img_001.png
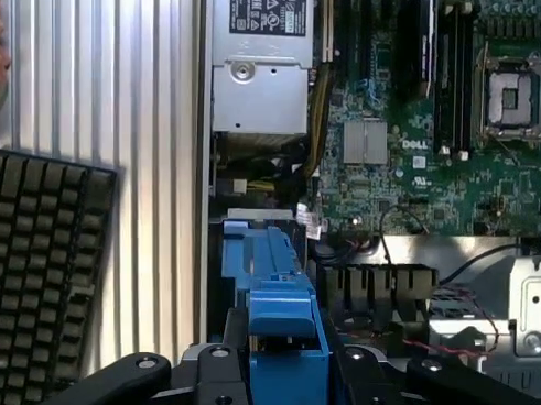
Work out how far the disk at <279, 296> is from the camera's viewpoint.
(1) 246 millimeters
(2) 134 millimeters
2

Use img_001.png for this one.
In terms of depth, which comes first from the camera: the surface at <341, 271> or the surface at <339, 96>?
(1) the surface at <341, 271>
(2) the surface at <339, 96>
1

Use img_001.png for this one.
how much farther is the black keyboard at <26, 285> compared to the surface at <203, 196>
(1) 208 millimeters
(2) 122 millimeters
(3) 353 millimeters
2

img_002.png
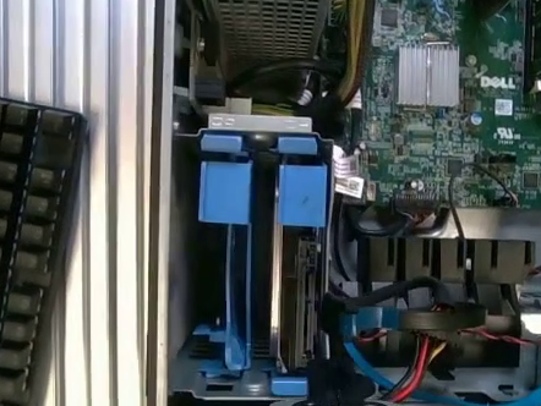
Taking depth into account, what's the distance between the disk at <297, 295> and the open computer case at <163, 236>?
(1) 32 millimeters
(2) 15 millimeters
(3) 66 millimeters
3

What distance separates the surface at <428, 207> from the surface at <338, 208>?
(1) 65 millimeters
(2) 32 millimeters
1

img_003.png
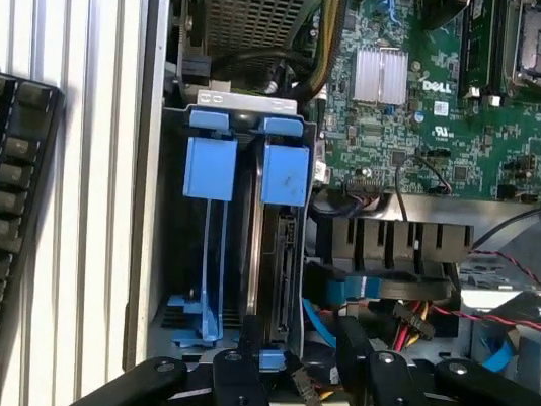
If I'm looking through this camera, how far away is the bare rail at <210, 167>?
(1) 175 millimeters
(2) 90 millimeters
1

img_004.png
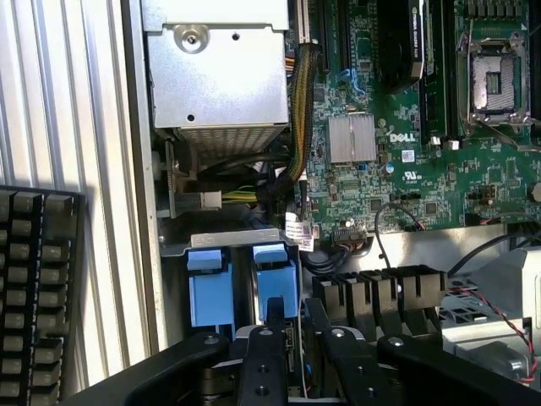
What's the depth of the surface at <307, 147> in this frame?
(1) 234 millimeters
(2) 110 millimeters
1

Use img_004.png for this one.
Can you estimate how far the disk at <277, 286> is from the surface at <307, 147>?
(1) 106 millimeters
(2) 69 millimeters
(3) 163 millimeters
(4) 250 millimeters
1

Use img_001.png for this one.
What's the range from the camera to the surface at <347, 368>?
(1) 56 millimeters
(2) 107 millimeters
2

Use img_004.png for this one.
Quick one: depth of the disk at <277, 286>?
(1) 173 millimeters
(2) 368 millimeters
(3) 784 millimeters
1

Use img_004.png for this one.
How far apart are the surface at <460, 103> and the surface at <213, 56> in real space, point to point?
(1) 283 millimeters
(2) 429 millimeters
1

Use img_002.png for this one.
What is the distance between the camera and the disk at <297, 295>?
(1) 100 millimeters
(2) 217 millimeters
2

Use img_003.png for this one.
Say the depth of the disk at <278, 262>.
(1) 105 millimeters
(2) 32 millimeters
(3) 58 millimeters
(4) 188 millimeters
4

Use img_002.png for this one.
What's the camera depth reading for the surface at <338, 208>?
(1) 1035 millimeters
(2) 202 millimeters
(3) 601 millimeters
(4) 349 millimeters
4

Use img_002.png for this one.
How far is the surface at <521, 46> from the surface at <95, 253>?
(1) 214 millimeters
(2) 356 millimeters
2

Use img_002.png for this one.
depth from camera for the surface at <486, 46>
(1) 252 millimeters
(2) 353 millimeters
2

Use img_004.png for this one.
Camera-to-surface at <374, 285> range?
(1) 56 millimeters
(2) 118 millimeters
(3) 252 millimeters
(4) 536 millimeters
3

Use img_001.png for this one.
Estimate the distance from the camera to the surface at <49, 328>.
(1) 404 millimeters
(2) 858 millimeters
1

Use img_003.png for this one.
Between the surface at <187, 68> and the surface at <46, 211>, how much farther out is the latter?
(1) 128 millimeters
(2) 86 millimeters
1

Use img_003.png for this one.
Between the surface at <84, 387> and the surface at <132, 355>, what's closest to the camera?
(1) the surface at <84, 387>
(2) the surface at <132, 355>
2

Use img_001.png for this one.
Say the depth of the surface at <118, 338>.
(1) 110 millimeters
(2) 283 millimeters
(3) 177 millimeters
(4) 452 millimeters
4

